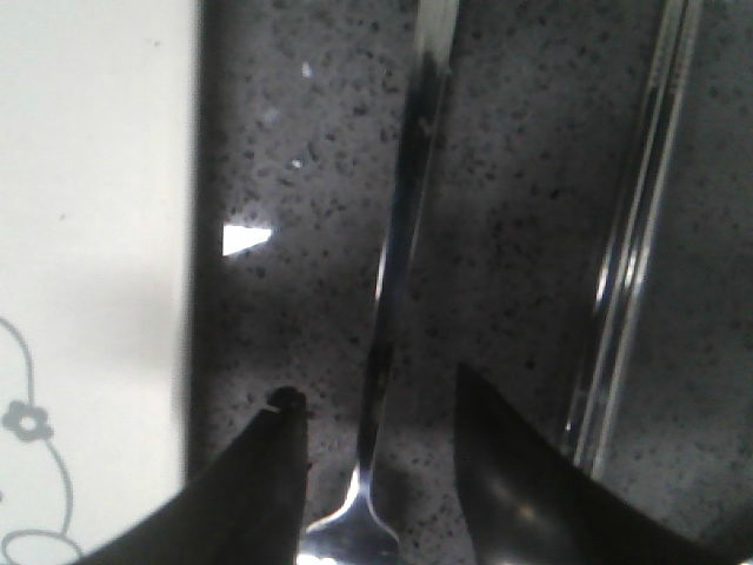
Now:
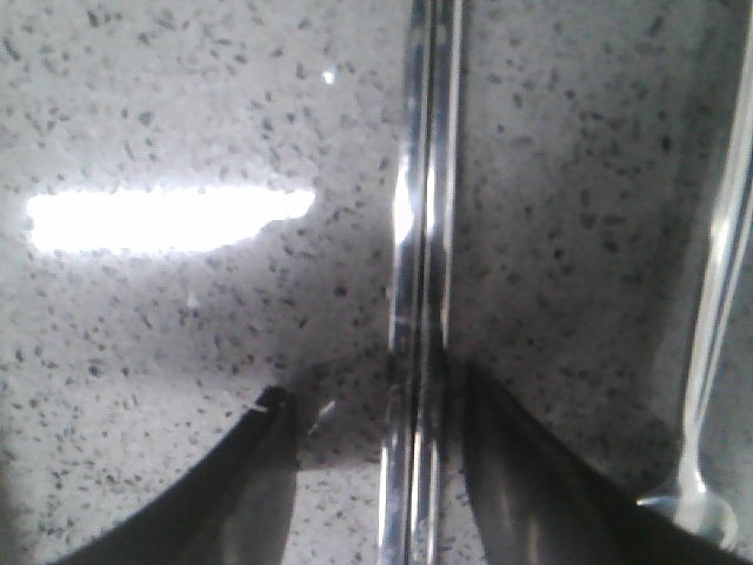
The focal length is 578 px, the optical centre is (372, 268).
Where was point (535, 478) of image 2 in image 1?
on the gripper
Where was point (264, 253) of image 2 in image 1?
[475, 327]
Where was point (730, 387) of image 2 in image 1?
out of view
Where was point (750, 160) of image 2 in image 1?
out of view
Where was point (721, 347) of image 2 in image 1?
out of view
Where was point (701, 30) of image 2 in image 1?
out of view
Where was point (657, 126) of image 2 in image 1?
out of view
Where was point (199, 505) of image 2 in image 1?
on the gripper
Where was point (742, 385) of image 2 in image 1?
out of view
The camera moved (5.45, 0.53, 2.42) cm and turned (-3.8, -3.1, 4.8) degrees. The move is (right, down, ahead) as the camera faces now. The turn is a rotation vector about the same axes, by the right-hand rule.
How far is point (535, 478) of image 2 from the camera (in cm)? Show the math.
In image 1: it moves with the camera, so can't triangulate
Estimated depth ~ 7.9 cm
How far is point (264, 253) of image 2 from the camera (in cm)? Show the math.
In image 1: (475, 327)
Lens distortion: small
Without the rotation = (475, 327) rotated by (3.8, 3.1, -4.8) degrees = (510, 279)
Disparity in x = 510 - 264 = 246 px
Pixels from centre = 510 - 372 = 138 px
Depth = (focal length * move right - pixels from centre * move ahead) / disparity = (578 * 5.45 - 138 * 2.42) / 246 = (3150.1 - 333.96) / 246 = 2816.14 / 246 = 11.4 cm
